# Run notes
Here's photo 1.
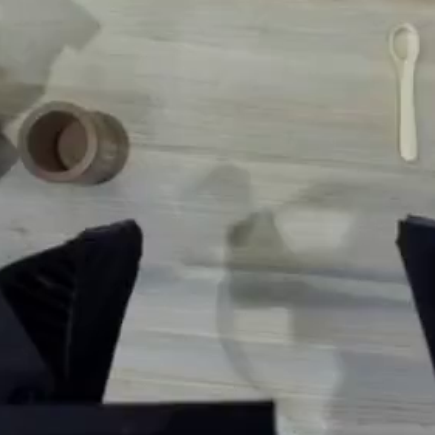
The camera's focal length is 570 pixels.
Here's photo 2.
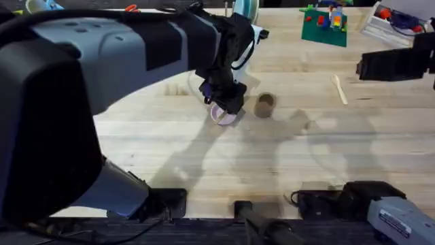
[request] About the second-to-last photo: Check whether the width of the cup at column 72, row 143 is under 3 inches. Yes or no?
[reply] Yes
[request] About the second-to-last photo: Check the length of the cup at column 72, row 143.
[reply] Approximately 3.3 inches
